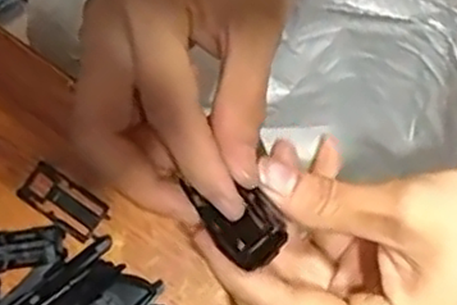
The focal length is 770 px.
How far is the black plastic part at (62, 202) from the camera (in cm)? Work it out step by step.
Edges: (28, 175), (98, 227)
Physical size ≈ 3.9 cm
Size in pixels = √((98 − 28)² + (227 − 175)²) = 87 px
Depth = focal length × physical size / size in pixels = 770 × 3.9 / 87 = 34.5 cm
